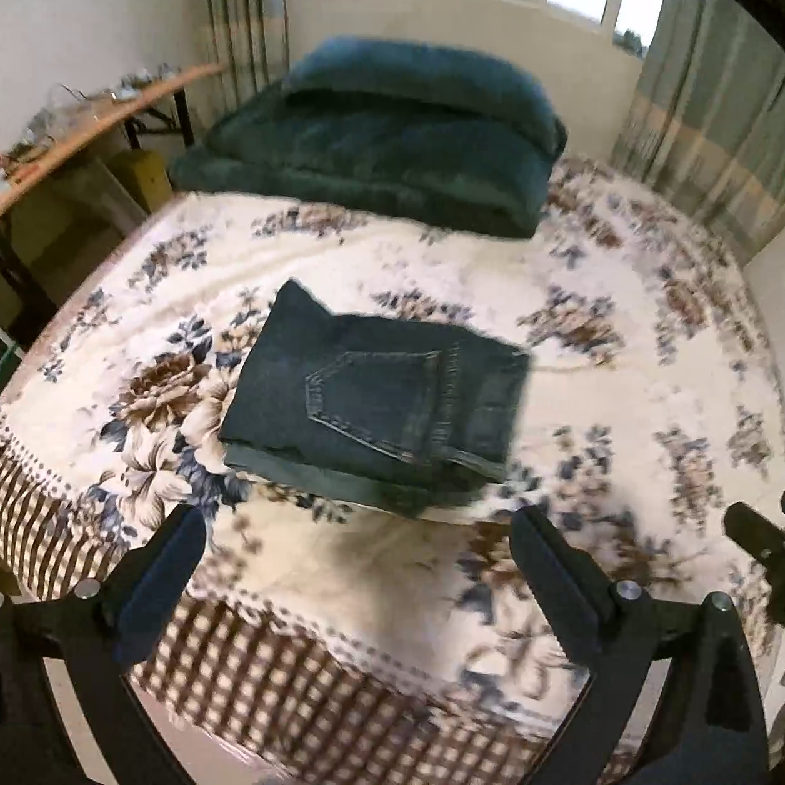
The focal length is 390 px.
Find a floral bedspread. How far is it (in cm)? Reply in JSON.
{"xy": [602, 410], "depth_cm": 54.5}
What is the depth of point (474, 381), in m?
0.342
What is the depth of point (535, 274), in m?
0.682
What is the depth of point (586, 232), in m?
0.763
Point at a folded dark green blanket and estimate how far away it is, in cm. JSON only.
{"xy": [389, 141], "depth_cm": 68.1}
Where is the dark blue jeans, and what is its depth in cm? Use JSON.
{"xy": [377, 404], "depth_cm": 36.2}
